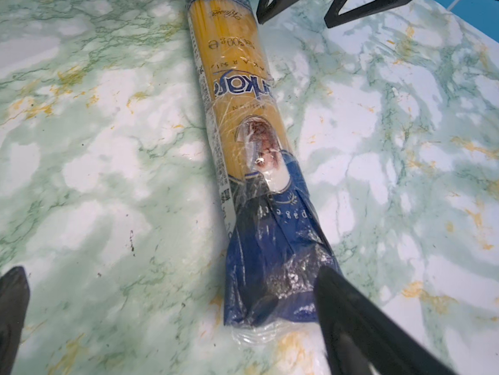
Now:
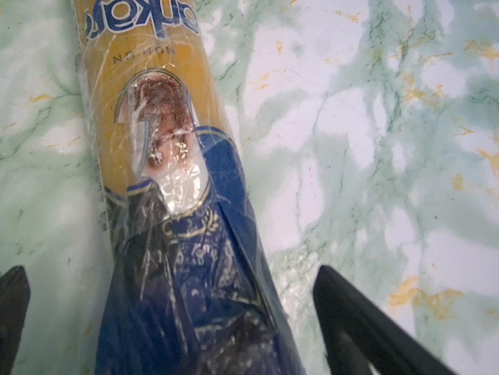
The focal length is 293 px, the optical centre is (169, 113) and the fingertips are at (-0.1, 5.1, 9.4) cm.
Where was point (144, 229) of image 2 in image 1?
[256, 196]
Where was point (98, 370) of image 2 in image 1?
[229, 271]
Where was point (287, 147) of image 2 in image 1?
[328, 181]
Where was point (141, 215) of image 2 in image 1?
[254, 188]
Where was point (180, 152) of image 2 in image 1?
[274, 160]
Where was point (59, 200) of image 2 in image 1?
[190, 186]
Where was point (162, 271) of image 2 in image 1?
[269, 217]
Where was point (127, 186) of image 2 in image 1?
[244, 174]
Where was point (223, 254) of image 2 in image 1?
[301, 216]
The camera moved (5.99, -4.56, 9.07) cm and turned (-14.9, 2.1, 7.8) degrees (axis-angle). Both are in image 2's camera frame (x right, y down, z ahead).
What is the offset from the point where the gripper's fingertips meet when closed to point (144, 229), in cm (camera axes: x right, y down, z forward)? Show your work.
Same point in image 1: (256, 196)
Lens distortion: small
Without the rotation = (256, 196) rotated by (14.9, -2.1, -7.8) degrees = (247, 106)
Disparity in y = 106 - 229 = -123 px
Pixels from centre = 106 - 113 = -7 px
Depth = (focal length · move down - pixels from centre · move ahead) / disparity = (293 · (-4.56) - (-7) · 9.07) / (-123) = (-1336.08 - (-63.49)) / (-123) = -1272.59 / (-123) = 10.3 cm
Right of the camera ≈ -0.9 cm
Down from the camera ≈ 3.9 cm
Offset = (right, down, depth) - fingertips = (-0.9, 3.9, 10.3) - (-0.1, 5.1, 9.4) = (-0.8, -1.2, 0.9) cm
Between the fingers? maybe
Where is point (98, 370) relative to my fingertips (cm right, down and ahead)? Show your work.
Same point in image 1: (229, 271)
Lens distortion: small
Without the rotation = (229, 271) rotated by (14.9, -2.1, -7.8) degrees = (227, 175)
Disparity in y = 175 - 370 = -195 px
Pixels from centre = 175 - 113 = 62 px
Depth = (focal length · move down - pixels from centre · move ahead) / disparity = (293 · (-4.56) - 62 · 9.07) / (-195) = (-1336.08 - 562.34) / (-195) = -1898.42 / (-195) = 9.7 cm
Right of the camera ≈ -2.4 cm
Down from the camera ≈ 8.0 cm
Offset = (right, down, depth) - fingertips = (-2.4, 8.0, 9.7) - (-0.1, 5.1, 9.4) = (-2.3, 2.9, 0.3) cm
Between the fingers? no
